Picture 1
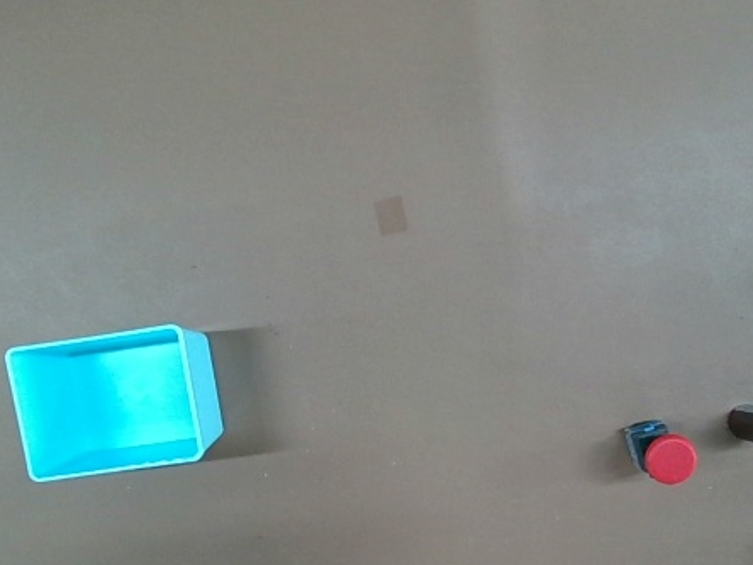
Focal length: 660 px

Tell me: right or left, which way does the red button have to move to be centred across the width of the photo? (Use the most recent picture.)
left
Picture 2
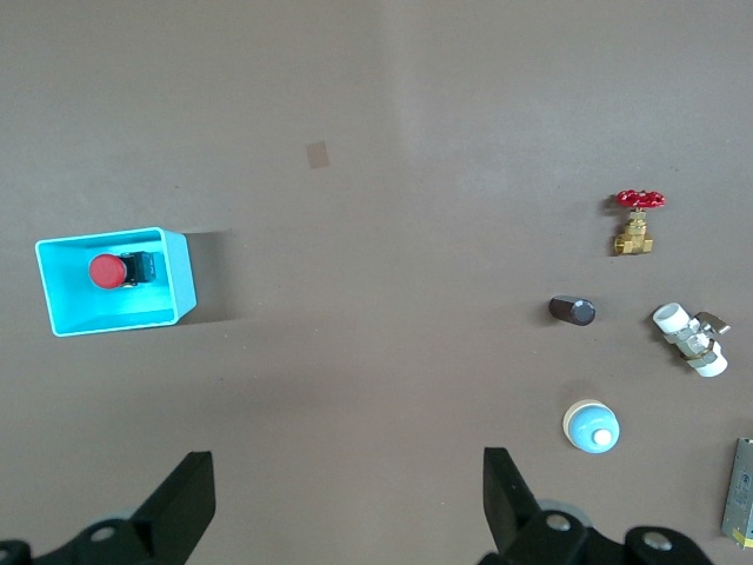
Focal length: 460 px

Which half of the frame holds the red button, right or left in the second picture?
left
